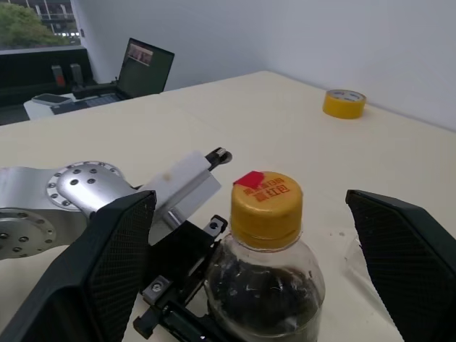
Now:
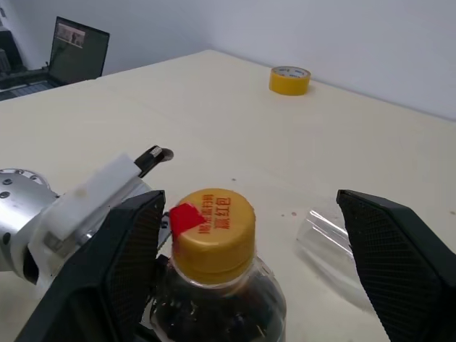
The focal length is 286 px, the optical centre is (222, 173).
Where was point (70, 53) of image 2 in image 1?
[138, 70]
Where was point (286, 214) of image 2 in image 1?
[334, 234]
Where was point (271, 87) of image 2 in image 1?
[324, 109]
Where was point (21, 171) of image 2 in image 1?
[103, 164]
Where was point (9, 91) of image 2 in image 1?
[83, 101]
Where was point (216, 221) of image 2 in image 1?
moved
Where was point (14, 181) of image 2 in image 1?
[98, 171]
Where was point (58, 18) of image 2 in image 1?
[130, 39]
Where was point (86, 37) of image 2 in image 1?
[153, 56]
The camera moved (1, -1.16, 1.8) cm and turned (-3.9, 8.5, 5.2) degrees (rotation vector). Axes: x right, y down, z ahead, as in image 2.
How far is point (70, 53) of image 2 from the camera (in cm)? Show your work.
Match in image 1: (138, 70)
Lens distortion: small
Corrected for the turn = (138, 70) rotated by (3.9, -8.5, -5.2) degrees = (75, 51)
Shift in x = 75 - 70 = 5 px, too small to triangulate
Depth by eye ≈ 90.1 cm
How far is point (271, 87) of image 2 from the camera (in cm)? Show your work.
Match in image 1: (324, 109)
Lens distortion: small
Corrected for the turn = (324, 109) rotated by (3.9, -8.5, -5.2) degrees = (273, 84)
Shift in y = 84 - 87 = -3 px, too small to triangulate
Depth by eye ≈ 63.5 cm
